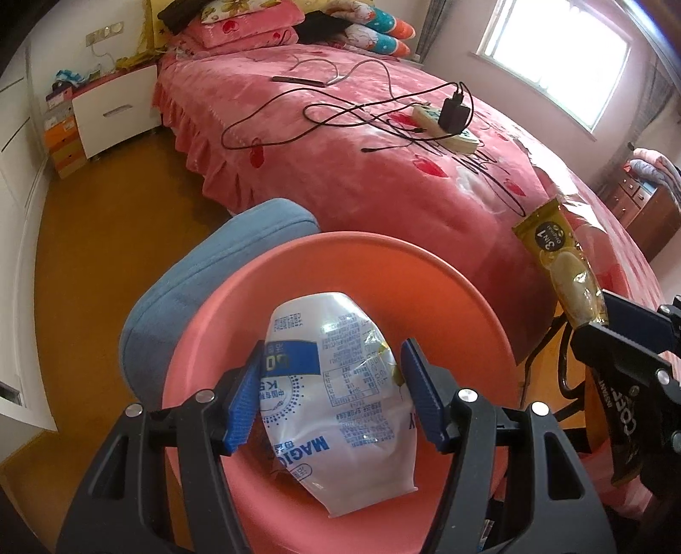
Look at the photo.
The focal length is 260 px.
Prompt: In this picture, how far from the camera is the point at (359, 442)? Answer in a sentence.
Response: From the lens, the point at (359, 442) is about 8.2 centimeters away.

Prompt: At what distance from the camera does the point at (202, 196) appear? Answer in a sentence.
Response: Measured from the camera, the point at (202, 196) is 85.1 centimeters away.

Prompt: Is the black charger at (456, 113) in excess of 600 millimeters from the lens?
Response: no

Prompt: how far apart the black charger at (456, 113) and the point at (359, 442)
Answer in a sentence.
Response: In the real scene, the black charger at (456, 113) and the point at (359, 442) are separated by 53.0 centimeters, point to point.

